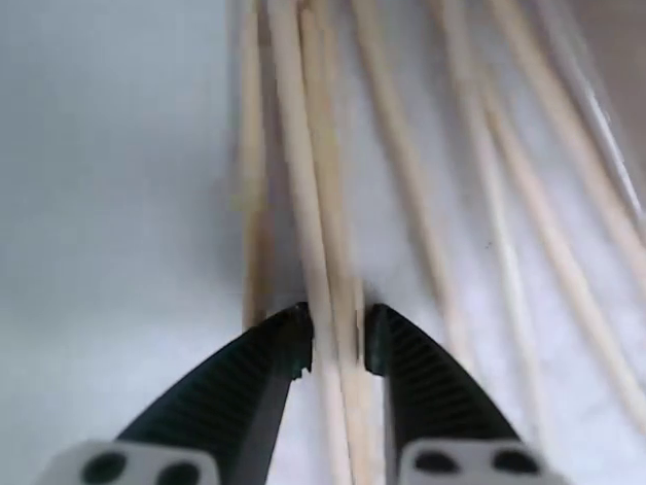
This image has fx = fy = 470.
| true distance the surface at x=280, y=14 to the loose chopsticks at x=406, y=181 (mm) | 59 |
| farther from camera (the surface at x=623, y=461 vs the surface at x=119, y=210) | surface at x=623, y=461 |
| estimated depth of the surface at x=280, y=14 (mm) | 127 |
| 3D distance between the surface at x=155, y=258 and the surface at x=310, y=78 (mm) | 71 |
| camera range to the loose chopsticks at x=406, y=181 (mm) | 143 |
